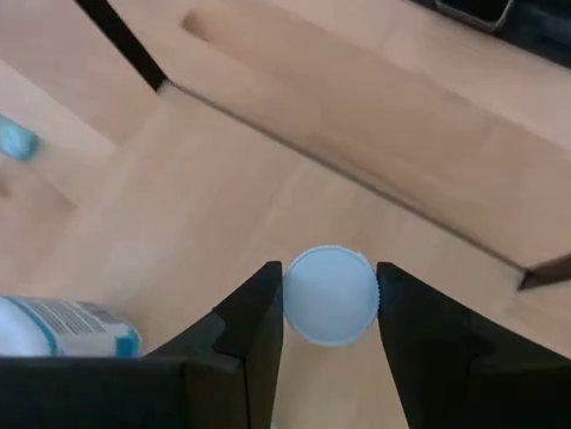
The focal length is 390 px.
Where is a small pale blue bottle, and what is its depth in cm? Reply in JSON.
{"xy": [328, 296], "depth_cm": 10.0}
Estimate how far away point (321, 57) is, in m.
0.247
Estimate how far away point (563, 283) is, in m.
0.121
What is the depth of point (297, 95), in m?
0.243
